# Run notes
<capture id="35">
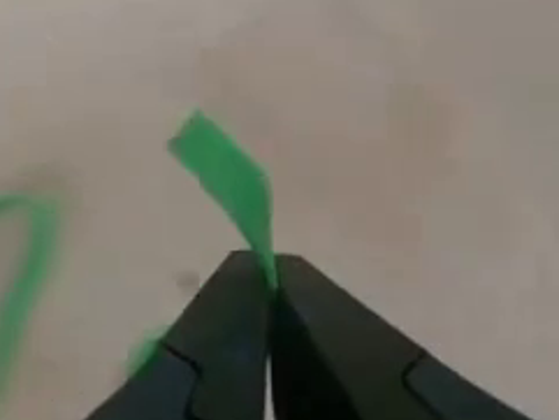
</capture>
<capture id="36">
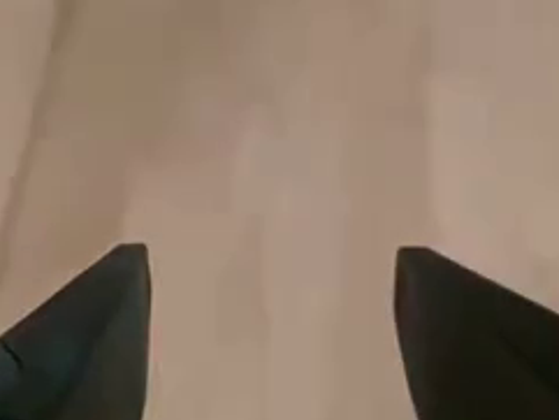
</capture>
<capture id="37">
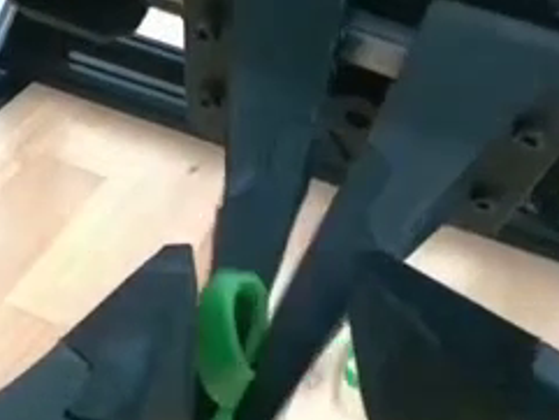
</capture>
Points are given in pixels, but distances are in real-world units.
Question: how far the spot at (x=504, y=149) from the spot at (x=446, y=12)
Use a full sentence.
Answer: Taking depth into account, the spot at (x=504, y=149) and the spot at (x=446, y=12) are 2.8 centimetres apart.

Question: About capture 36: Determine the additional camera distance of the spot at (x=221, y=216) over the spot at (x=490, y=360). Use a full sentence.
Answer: Taking the spot at (x=490, y=360) as the reference, the spot at (x=221, y=216) is farther away by 25.9 centimetres.

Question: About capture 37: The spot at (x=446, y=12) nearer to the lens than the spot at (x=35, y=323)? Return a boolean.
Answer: true

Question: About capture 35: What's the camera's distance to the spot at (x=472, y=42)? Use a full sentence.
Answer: As far as I can tell, the spot at (x=472, y=42) is 18.3 centimetres from the camera.

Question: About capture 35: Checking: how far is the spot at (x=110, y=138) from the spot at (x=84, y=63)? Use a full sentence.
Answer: Between the spot at (x=110, y=138) and the spot at (x=84, y=63), the distance is 1.9 centimetres.

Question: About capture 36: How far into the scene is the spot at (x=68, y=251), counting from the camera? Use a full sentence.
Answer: Measured from the camera, the spot at (x=68, y=251) is 31.8 centimetres away.

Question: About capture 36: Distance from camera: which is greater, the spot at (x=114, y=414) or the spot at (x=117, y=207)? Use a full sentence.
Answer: Ranking the spot at (x=114, y=414) and the spot at (x=117, y=207) by depth, the farther comes out as the spot at (x=117, y=207).

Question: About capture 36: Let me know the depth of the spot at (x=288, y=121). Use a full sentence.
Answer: The z-distance from the camera to the spot at (x=288, y=121) is 37.1 centimetres.

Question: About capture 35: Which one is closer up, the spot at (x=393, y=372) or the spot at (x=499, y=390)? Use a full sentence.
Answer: Measured from the camera, the closer of the spot at (x=393, y=372) and the spot at (x=499, y=390) is the spot at (x=393, y=372).

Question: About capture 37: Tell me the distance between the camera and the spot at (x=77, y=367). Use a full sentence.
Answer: The photo places the spot at (x=77, y=367) at a depth of 6.9 centimetres.

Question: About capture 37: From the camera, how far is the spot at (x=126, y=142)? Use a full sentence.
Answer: The distance from the camera to the spot at (x=126, y=142) is 46.8 centimetres.

